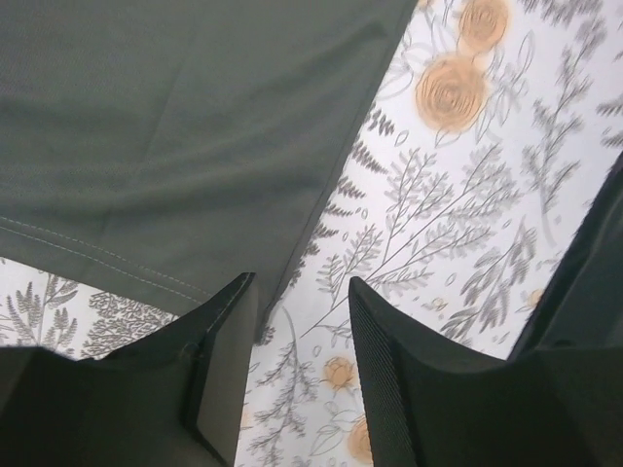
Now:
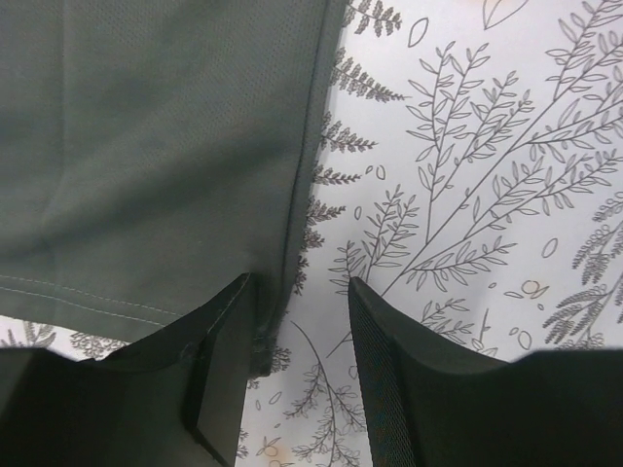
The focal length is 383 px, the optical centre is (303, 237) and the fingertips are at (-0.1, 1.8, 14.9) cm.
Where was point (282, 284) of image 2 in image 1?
[283, 278]
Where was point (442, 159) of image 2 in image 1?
[401, 213]
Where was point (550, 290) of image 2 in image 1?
[447, 306]
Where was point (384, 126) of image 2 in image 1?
[373, 186]
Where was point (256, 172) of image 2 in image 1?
[289, 196]
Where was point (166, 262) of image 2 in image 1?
[202, 246]
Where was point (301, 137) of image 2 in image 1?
[326, 180]
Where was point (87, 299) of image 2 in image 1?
[123, 264]
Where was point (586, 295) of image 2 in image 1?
[465, 312]
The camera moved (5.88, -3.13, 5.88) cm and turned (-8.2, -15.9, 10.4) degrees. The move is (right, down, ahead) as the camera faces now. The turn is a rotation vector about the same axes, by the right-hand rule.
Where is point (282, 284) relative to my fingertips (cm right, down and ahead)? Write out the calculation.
Same point in image 1: (283, 278)
Lens distortion: small
Without the rotation = (283, 278) rotated by (8.2, 15.9, -10.4) degrees = (393, 216)
Parallax in x = 393 − 282 = 111 px
Pixels from centre = 393 − 303 = 90 px
Depth = (focal length × move right − pixels from centre × move ahead) ÷ parallax = (383 × 5.88 − 90 × 5.88) ÷ 111 = (2252.04 − 529.2) ÷ 111 = 1722.84 ÷ 111 = 15.5 cm
Right of the camera = (x − centre x) × depth ÷ focal length = (282 − 303) × 15.5 ÷ 383 = -0.8 cm
Down from the camera = (y − centre y) × depth ÷ focal length = (284 − 237) × 15.5 ÷ 383 = 1.9 cm
From the fingertips = (right, down, depth) − fingertips = (-0.8, 1.9, 15.5) − (-0.1, 1.8, 14.9) = (-0.7, 0.1, 0.6) cm
Is that point where the fingertips would close? yes
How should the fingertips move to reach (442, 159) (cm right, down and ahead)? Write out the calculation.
Same point in image 1: (401, 213)
Lens distortion: small
Without the rotation = (401, 213) rotated by (8.2, 15.9, -10.4) degrees = (518, 120)
Parallax in x = 518 − 442 = 76 px
Pixels from centre = 518 − 303 = 215 px
Depth = (focal length × move right − pixels from centre × move ahead) ÷ parallax = (383 × 5.88 − 215 × 5.88) ÷ 76 = (2252.04 − 1264.2) ÷ 76 = 987.84 ÷ 76 = 13.0 cm
Right of the camera = (x − centre x) × depth ÷ focal length = (442 − 303) × 13.0 ÷ 383 = 4.7 cm
Down from the camera = (y − centre y) × depth ÷ focal length = (159 − 237) × 13.0 ÷ 383 = -2.6 cm
From the fingertips = (right, down, depth) − fingertips = (4.7, -2.6, 13.0) − (-0.1, 1.8, 14.9) = (4.8, -4.4, -1.9) cm
Is that point where the fingertips would close? no
